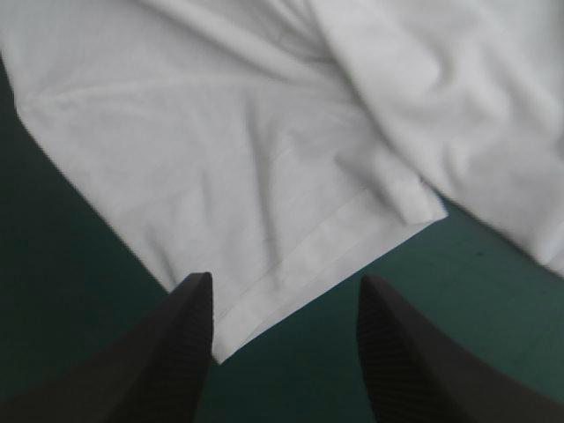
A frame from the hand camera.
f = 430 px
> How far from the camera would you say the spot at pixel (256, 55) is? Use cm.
I'd say 24.8 centimeters.
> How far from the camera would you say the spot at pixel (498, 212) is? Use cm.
I'd say 24.8 centimeters.
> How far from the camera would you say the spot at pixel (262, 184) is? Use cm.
I'd say 25.3 centimeters.
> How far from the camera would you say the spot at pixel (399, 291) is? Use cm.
I'd say 25.7 centimeters.
